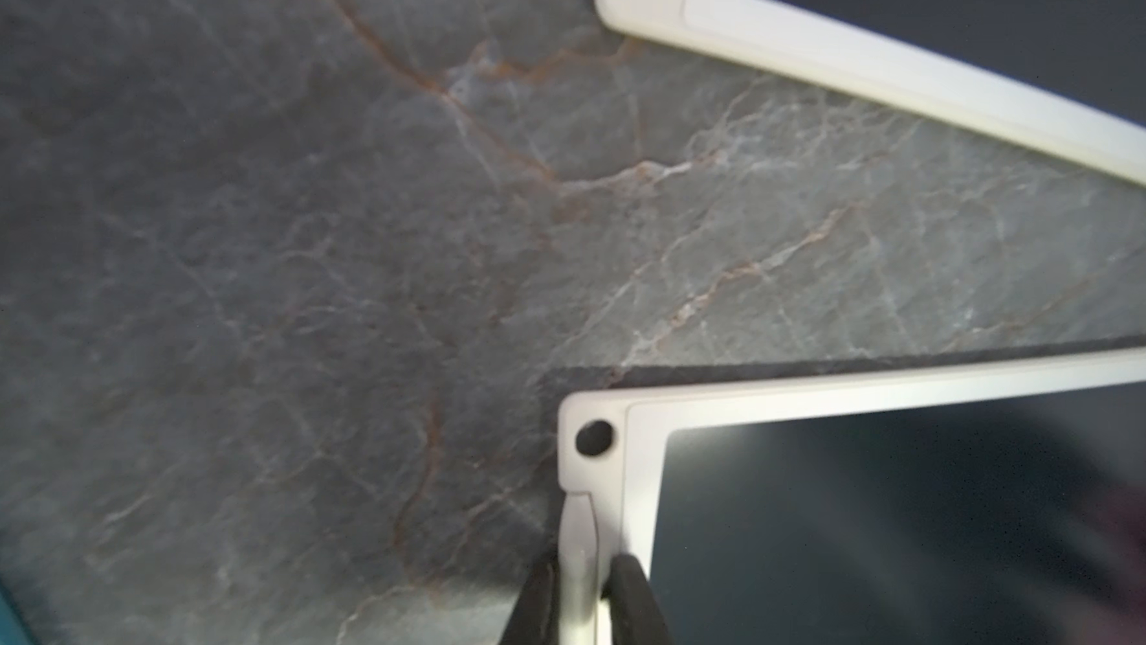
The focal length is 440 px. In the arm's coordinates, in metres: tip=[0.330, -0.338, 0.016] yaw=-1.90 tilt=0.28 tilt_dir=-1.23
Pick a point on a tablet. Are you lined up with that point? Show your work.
Tablet: at (968, 611)
Where the gripper would land: (571, 581)
Error right in the image ≈ 0.112 m
Error up in the image ≈ -0.028 m
Image right, in the arm's axes = (cos(yaw), sin(yaw)) = (cos(-1.90), sin(-1.90)) = (-0.323, -0.946)
Image up, in the arm's axes = (-sin(yaw), cos(yaw)) = (0.946, -0.323)
Move = error right × image right + error up × image up = 0.112 × (-0.323, -0.946) + (-0.028) × (0.946, -0.323) = (-0.063, -0.097) m
New position = tip + move = (0.330, -0.338) + (-0.063, -0.097) = (0.267, -0.435) m
Distance to move = √((-0.063)² + (-0.097)²) = 0.116 m
Lined up (within 0.02 m)? 0.116 ≥ 0.02, so no
